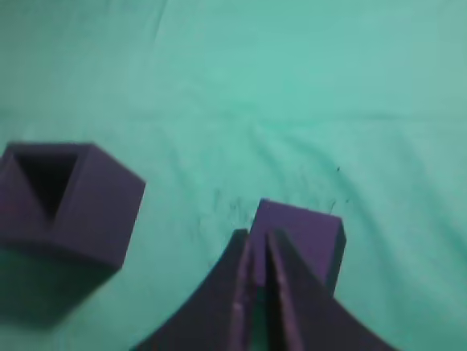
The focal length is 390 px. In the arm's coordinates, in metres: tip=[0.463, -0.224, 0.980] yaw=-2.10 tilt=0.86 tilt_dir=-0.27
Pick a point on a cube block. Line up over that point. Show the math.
Cube block: at (301, 230)
Spot straight below the gripper: (313, 264)
Offset right in the picture ≈ -0.007 m
Offset up in the picture ≈ 0.022 m
Picture right, in the arm's axes = (cos(yaw), sin(yaw)) = (cos(-2.10), sin(-2.10)) = (-0.505, -0.863)
Picture up, in the arm's axes = (-sin(yaw), cos(yaw)) = (0.863, -0.505)
Move = offset right · picture right + offset up · picture up = -0.007 · (-0.505, -0.863) + 0.022 · (0.863, -0.505) = (0.023, -0.005) m
New position = tip + move = (0.463, -0.224) + (0.023, -0.005) = (0.486, -0.229) m
Length of the move = √(0.023² + (-0.005)²) = 0.024 m
Lined up already (within 0.02 m)? 0.024 ≥ 0.02, so no
